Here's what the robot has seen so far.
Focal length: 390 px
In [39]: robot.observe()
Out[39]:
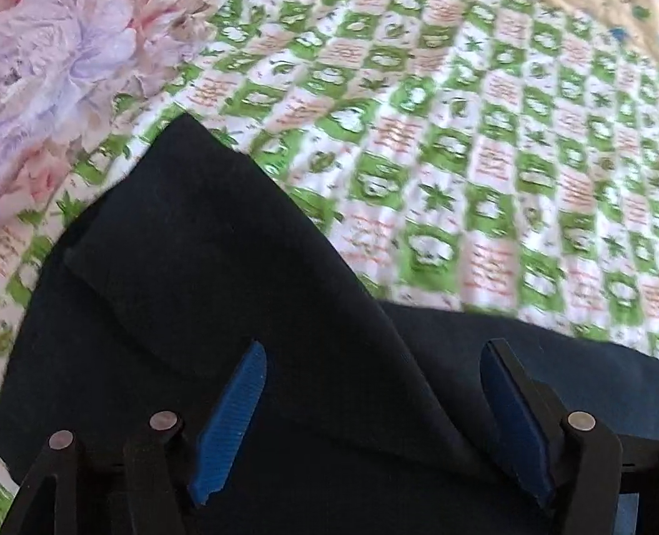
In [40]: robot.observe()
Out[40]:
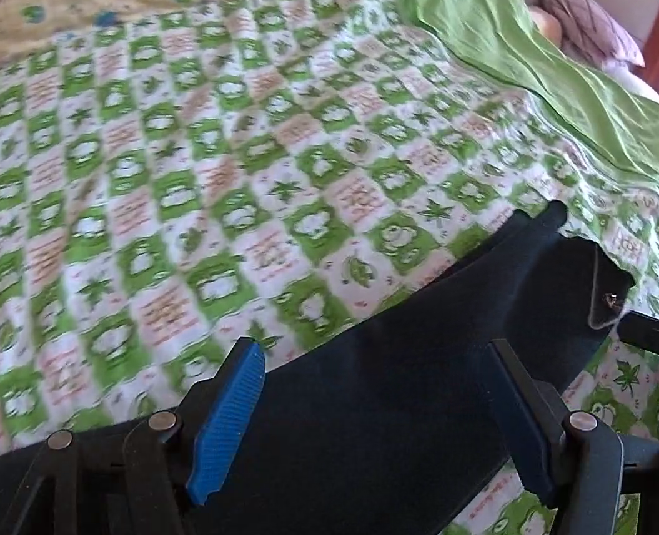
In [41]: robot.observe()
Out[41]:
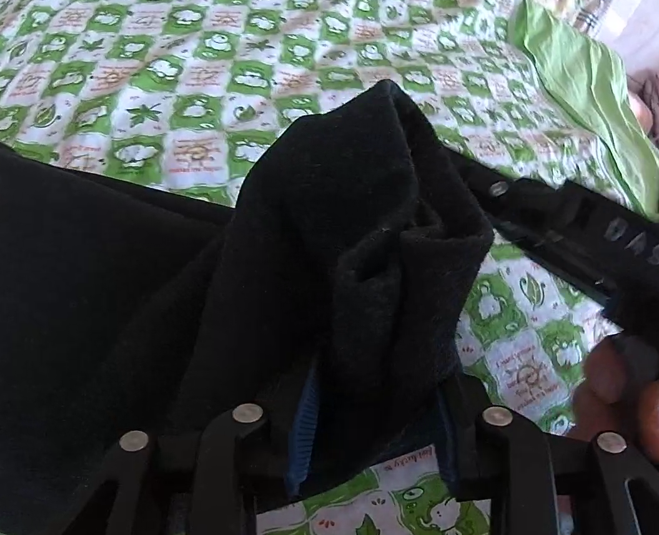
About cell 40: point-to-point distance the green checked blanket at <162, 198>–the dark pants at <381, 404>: 22.2 cm
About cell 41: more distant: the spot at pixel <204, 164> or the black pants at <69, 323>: the spot at pixel <204, 164>
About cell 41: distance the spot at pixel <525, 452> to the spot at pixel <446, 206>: 6.4 cm
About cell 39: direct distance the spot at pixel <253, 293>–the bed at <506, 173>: 21.7 cm
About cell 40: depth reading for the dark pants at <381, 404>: 19.8 cm
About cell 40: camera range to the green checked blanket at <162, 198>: 28.3 cm
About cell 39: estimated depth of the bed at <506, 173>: 27.4 cm
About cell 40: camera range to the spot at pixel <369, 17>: 45.5 cm
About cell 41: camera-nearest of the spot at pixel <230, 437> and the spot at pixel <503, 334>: the spot at pixel <230, 437>
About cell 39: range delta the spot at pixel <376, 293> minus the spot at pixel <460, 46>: -9.0 cm
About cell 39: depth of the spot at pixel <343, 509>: 14.1 cm
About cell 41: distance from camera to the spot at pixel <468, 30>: 44.2 cm
